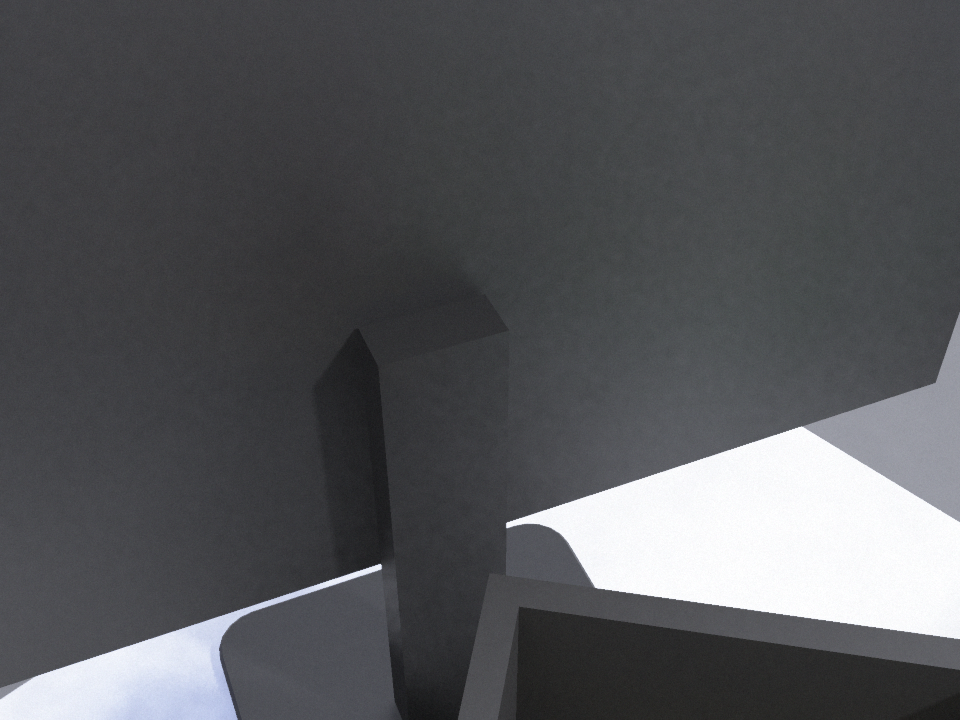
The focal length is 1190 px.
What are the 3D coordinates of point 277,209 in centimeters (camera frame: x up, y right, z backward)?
(5.4, -7.3, -42.9)

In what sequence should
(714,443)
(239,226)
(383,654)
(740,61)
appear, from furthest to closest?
(383,654) > (714,443) > (740,61) > (239,226)

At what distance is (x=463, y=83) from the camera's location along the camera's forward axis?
426 millimetres

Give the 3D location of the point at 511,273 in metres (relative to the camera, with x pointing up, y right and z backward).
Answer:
(0.036, 0.013, -0.493)

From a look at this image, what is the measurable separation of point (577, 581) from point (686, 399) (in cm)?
17.4

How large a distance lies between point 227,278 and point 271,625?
0.32 meters

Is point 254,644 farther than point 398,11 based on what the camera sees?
Yes

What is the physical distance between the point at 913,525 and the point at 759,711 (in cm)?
34.1

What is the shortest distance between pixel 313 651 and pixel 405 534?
0.611ft

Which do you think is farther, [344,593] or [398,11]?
[344,593]

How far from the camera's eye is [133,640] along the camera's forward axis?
0.54m

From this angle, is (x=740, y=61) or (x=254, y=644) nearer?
(x=740, y=61)

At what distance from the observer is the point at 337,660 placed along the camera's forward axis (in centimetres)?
67.7

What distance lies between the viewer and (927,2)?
0.49 m

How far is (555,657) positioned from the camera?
1.529 feet

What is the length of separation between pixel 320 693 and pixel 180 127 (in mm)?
374

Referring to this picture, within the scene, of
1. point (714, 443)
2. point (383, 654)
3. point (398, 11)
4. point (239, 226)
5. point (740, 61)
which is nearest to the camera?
point (398, 11)

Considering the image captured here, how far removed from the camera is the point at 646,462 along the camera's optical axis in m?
0.61

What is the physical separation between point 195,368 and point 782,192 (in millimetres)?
263

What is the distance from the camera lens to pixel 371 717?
25.58 inches

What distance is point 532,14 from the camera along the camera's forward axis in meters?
0.42

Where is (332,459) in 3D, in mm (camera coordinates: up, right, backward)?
(-43, -64, -521)

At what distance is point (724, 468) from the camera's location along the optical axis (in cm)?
79.8
